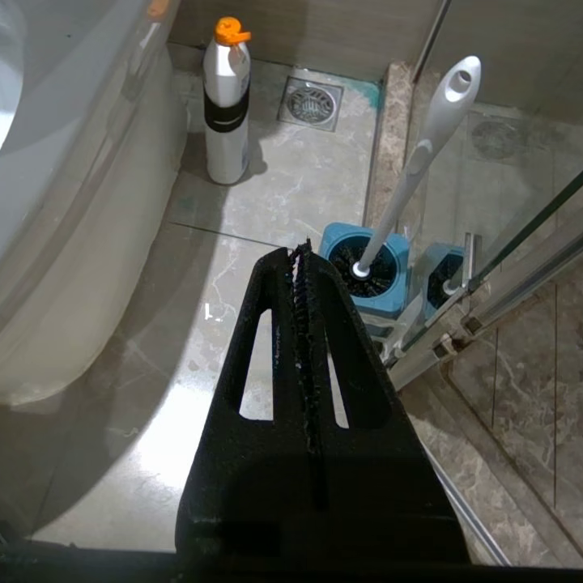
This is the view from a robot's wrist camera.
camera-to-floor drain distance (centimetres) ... 88.9
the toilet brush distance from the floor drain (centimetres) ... 52.5
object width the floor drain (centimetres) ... 9.9
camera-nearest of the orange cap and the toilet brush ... toilet brush
